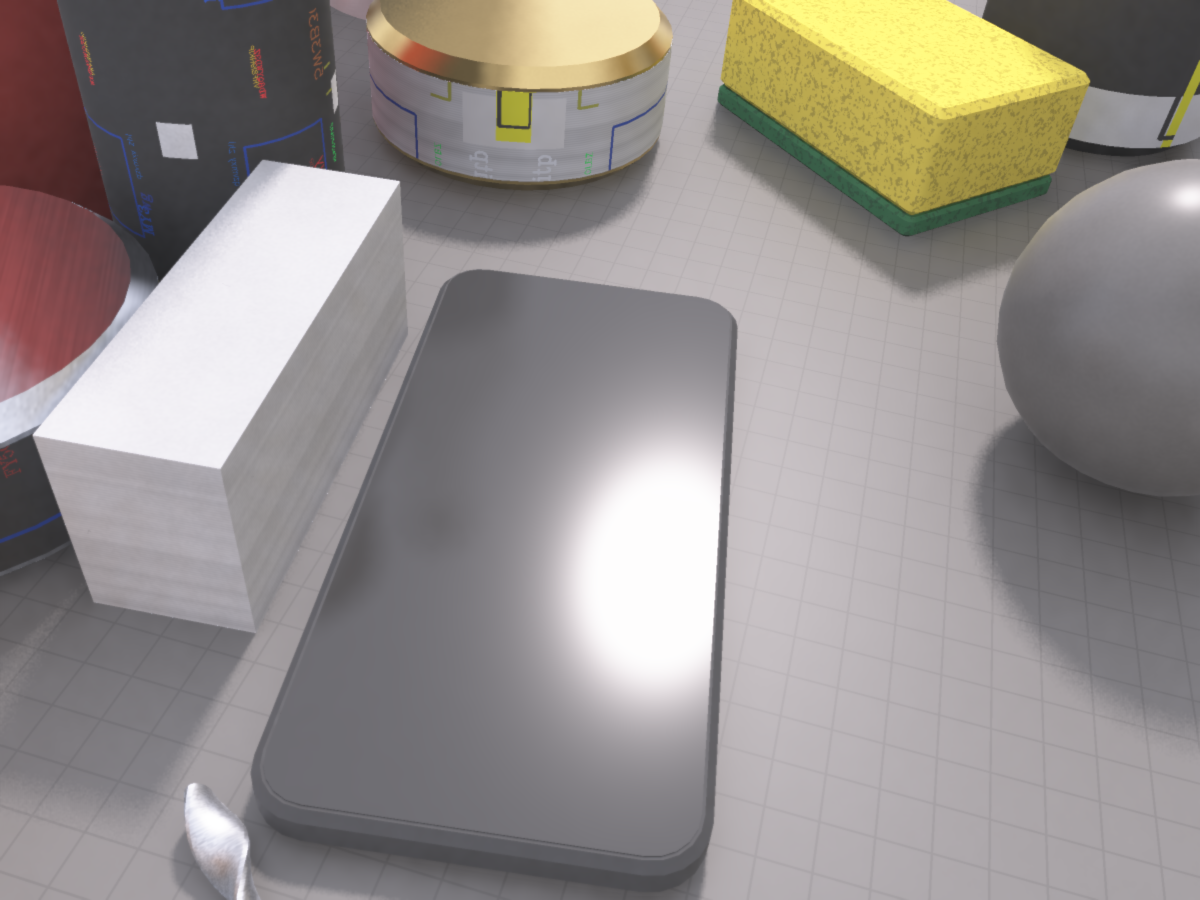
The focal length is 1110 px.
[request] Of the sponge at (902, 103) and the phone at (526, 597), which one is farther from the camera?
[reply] The sponge is deeper.
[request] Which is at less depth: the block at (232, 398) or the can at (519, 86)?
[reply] The block.
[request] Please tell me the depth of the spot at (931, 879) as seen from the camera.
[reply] Approximately 16.6 centimeters.
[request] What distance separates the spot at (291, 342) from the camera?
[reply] Somewhere near 18.6 centimeters.
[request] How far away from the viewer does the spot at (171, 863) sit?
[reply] That's 15.9 centimeters.
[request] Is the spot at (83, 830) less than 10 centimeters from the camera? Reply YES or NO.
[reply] NO
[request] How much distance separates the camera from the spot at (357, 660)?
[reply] It's roughly 17.7 centimeters from the lens.
